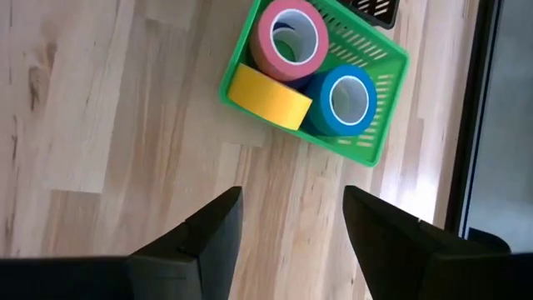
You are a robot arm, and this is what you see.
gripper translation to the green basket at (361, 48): 74 mm to the right, 57 mm up, 173 mm forward
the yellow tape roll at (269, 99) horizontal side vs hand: left
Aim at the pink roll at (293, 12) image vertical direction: up
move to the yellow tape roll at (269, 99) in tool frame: 12 mm to the left, 26 mm up, 78 mm forward
